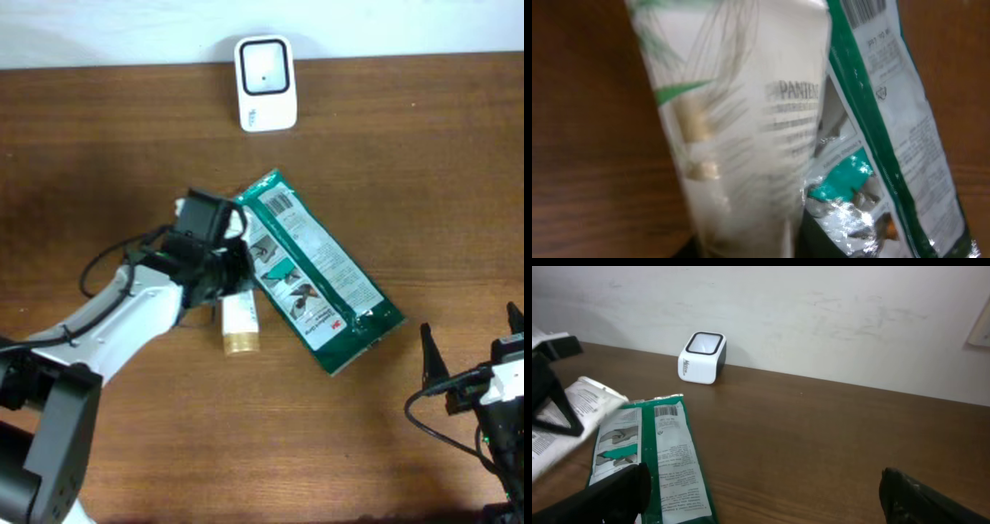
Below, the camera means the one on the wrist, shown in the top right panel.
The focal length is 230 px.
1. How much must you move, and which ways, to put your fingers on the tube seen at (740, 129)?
9 millimetres to the left, 26 millimetres up, 23 millimetres forward
